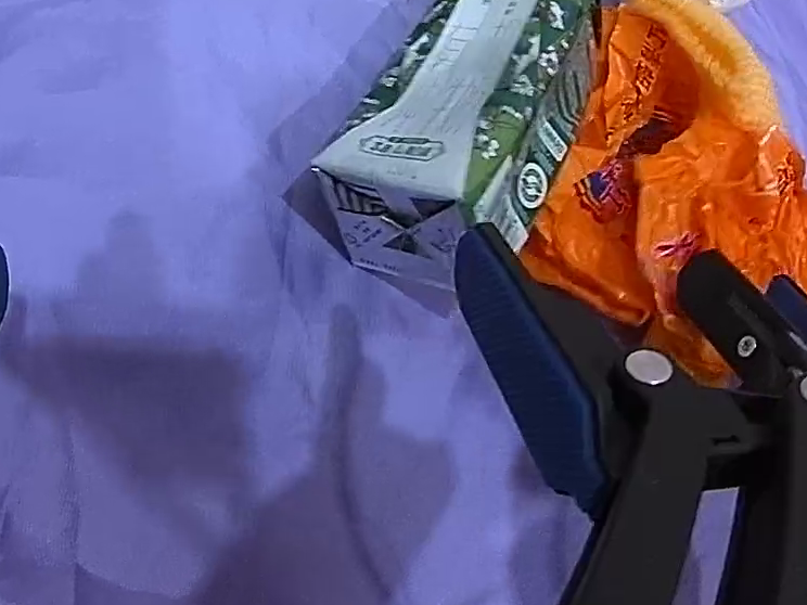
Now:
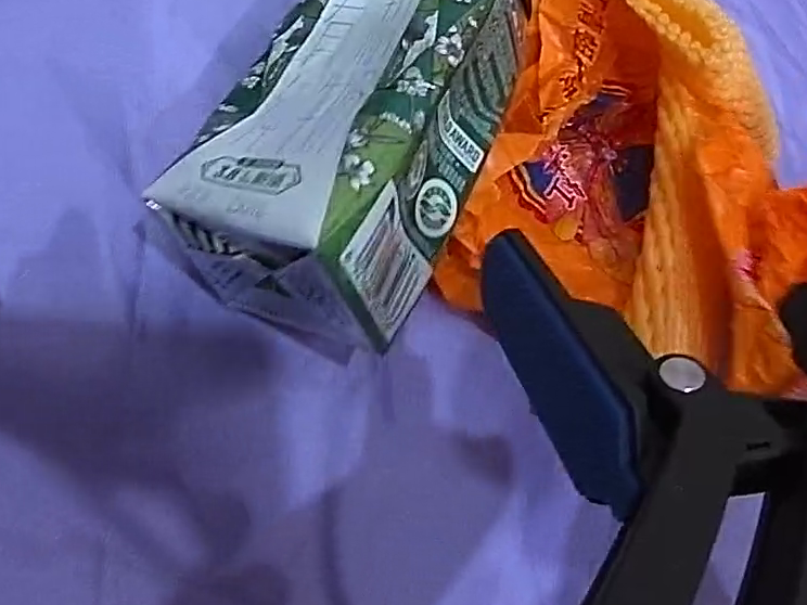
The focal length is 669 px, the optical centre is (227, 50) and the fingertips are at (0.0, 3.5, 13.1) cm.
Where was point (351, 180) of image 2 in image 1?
[483, 153]
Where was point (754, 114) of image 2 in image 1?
[769, 138]
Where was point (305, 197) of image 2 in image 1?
[449, 163]
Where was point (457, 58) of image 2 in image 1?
[553, 70]
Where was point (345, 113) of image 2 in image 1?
[472, 106]
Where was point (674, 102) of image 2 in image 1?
[706, 126]
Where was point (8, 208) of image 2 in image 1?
[171, 176]
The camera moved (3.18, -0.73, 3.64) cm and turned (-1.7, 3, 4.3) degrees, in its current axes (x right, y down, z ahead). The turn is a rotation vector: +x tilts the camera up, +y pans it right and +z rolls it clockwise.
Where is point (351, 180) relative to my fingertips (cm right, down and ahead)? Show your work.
In image 1: (483, 153)
Lens distortion: too large to triangulate
Depth ~ 11.4 cm
Right of the camera = (x - centre x) * depth / focal length = (351 - 227) * 11.4 / 669 = 2.1 cm
Down from the camera = (y - centre y) * depth / focal length = (180 - 50) * 11.4 / 669 = 2.2 cm
Offset = (right, down, depth) - fingertips = (2.1, 2.2, 11.4) - (0.0, 3.5, 13.1) = (2.1, -1.3, -1.7) cm
Between the fingers? maybe
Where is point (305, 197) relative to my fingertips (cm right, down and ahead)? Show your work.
In image 1: (449, 163)
Lens distortion: too large to triangulate
Depth ~ 11.4 cm
Right of the camera = (x - centre x) * depth / focal length = (305 - 227) * 11.4 / 669 = 1.3 cm
Down from the camera = (y - centre y) * depth / focal length = (197 - 50) * 11.4 / 669 = 2.5 cm
Offset = (right, down, depth) - fingertips = (1.3, 2.5, 11.4) - (0.0, 3.5, 13.1) = (1.3, -1.0, -1.7) cm
Between the fingers? maybe
